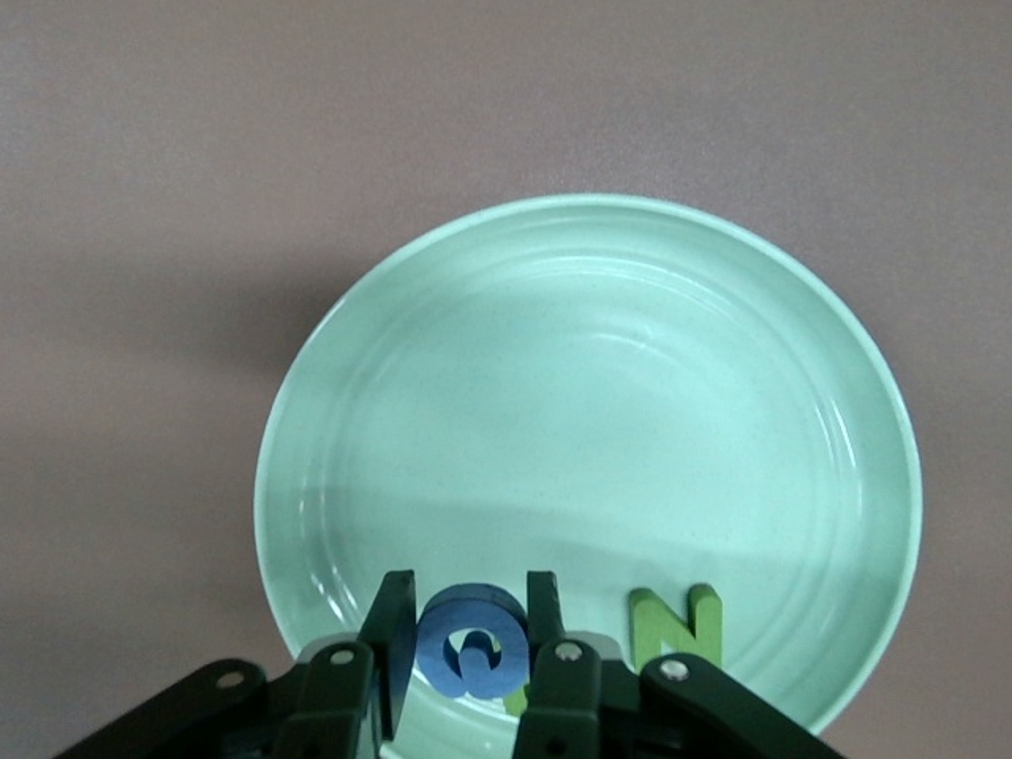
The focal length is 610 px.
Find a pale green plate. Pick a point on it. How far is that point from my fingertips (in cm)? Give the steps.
Where the fingertips would meet: pixel (469, 604), depth ~ 16.4 cm
Pale green plate: pixel (606, 391), depth ~ 19.6 cm
Forward = object depth - fingertip depth = 19.6 - 16.4 = 3.2 cm
Right of the fingertips ~ 4.2 cm
Down from the fingertips ~ -5.7 cm
Straight-line distance = sqrt(forward**2 + right**2 + down**2) = sqrt(3.2**2 + 4.2**2 + (-5.7)**2) = 7.8 cm
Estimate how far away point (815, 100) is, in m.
0.183
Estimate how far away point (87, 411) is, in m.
0.204
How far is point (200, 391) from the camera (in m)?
0.202
